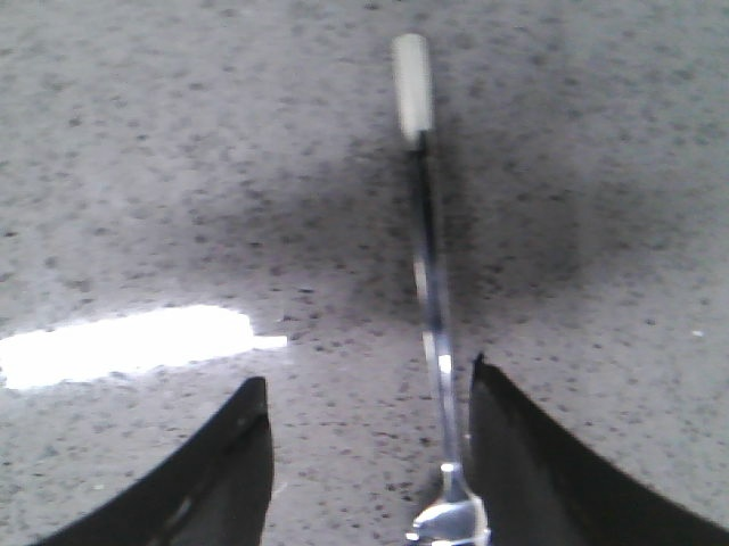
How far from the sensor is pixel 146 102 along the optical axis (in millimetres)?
161

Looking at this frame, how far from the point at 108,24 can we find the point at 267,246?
0.247 feet

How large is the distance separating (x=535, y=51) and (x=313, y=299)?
100mm

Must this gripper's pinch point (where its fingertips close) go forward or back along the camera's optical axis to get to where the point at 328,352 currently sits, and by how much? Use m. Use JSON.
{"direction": "forward", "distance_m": 0.062}

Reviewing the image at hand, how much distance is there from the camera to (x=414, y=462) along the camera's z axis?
18.8cm

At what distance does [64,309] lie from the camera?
170mm

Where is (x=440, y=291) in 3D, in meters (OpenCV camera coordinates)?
(0.025, 0.010, 0.177)

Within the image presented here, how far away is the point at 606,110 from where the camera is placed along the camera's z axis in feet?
0.564

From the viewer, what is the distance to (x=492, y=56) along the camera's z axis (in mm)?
166

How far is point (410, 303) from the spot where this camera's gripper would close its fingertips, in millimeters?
65

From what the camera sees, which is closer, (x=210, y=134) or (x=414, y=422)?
(x=210, y=134)

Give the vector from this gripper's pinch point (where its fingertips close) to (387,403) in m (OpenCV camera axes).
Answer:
(0.006, 0.015, 0.067)

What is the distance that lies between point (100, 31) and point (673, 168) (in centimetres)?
17.4

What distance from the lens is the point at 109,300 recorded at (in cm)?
17.0

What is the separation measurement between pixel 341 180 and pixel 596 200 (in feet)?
0.263

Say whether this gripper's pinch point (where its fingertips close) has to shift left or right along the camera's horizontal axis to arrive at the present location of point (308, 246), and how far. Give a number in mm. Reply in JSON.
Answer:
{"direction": "left", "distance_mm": 19}

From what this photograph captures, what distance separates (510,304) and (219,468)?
0.403ft

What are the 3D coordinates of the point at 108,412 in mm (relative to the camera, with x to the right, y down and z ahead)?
(-79, 48, 177)

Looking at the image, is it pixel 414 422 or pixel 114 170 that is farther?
pixel 414 422

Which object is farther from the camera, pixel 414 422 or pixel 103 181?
pixel 414 422

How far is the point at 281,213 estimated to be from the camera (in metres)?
0.170

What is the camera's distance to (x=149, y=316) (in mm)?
172

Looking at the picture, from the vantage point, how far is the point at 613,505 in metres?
0.067

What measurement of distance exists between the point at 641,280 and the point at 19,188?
192mm

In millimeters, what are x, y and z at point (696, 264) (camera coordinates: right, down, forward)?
(108, 1, 183)
